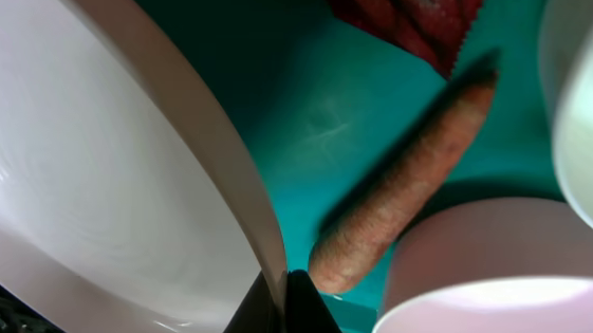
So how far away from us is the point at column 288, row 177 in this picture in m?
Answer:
Roughly 0.164 m.
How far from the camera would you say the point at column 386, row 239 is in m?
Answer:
Roughly 0.147 m.
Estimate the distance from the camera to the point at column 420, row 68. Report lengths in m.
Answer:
Roughly 0.119 m.
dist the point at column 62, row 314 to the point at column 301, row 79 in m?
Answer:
Roughly 0.147 m.
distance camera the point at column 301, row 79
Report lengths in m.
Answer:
Roughly 0.129 m.
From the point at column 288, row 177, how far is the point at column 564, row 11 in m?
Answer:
Roughly 0.114 m.
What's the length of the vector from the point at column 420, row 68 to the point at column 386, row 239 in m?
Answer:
Roughly 0.071 m.
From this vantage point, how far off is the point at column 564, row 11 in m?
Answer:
Roughly 0.084 m.
